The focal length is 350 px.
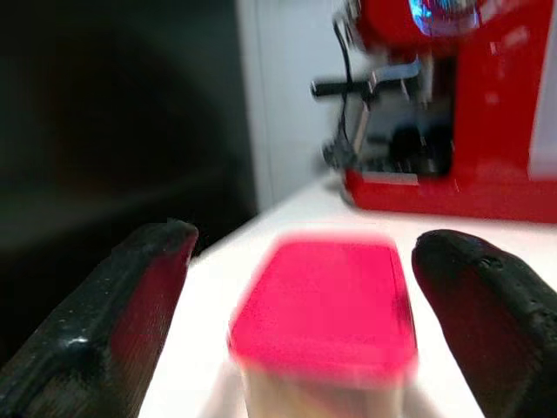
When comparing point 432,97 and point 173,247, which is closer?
point 173,247

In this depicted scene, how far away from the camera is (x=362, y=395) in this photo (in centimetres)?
10.5

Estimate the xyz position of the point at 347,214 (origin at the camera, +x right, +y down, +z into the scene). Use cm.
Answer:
(9.1, 1.3, 44.3)

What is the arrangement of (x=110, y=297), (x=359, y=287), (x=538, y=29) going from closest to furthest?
(x=110, y=297), (x=359, y=287), (x=538, y=29)

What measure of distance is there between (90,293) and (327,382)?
0.076 metres

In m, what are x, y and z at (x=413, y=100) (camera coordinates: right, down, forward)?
(0.181, -0.135, 0.454)

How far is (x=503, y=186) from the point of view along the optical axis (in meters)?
0.358

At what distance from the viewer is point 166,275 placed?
79mm

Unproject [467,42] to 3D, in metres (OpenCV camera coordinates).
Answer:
(0.186, -0.157, 0.335)

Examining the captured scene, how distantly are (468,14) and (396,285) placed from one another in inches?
12.34

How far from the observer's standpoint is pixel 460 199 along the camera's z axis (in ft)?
1.243

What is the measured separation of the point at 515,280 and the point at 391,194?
358 millimetres

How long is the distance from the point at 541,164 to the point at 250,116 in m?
0.485

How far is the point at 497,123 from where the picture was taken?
0.344 m

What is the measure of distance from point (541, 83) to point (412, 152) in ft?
0.669

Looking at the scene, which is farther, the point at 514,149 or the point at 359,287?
the point at 514,149

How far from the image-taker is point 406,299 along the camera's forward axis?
0.128 meters

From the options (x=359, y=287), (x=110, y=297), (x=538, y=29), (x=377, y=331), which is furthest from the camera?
(x=538, y=29)

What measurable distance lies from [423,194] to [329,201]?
0.452 ft

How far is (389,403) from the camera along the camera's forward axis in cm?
10.7

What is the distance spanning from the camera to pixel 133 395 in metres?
0.066

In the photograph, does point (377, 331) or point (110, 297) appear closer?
point (110, 297)

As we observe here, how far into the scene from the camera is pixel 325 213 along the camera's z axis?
1.484 feet
